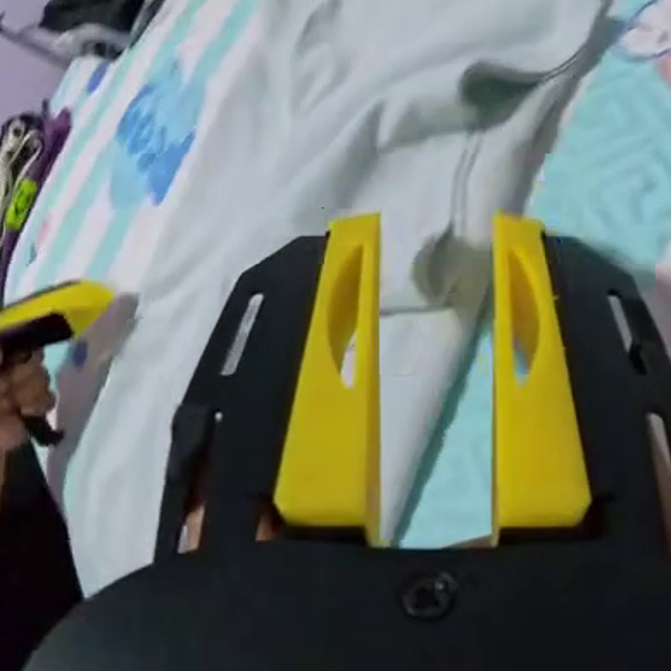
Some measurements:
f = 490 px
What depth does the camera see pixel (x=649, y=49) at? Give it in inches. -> Close to 6.2 in.
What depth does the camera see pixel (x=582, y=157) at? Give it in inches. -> Close to 7.0 in.
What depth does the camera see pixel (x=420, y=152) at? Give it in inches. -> Close to 9.0 in.
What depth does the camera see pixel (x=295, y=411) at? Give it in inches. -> Close to 3.1 in.
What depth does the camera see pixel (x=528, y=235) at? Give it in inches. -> Close to 3.9 in.
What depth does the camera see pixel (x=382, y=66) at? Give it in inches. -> Close to 10.3 in.
